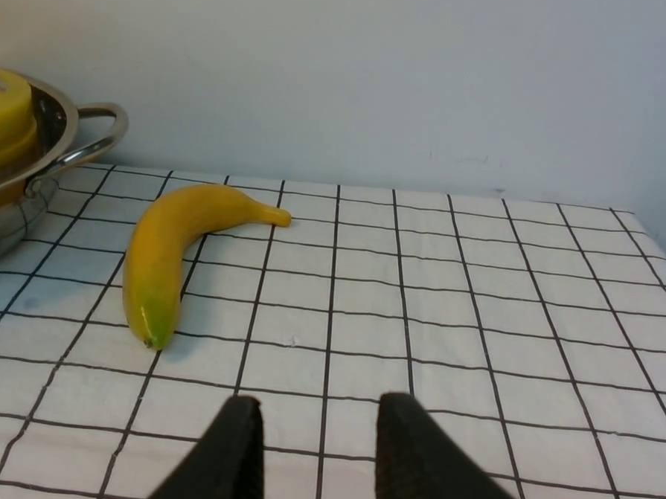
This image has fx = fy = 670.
Guess how far pixel (532, 248) is from the lens. (Unit: inches) Leave out the unit.
=> 21
Tell me the distance between the camera and pixel (184, 256). (Unit: inches) Leave out the unit.
=> 19
Looking at this photo, what's the depth of pixel (337, 444), in inches? Leave out the unit.
=> 13
What's the range from the camera to pixel (351, 78), in inches? Leave out the unit.
=> 22
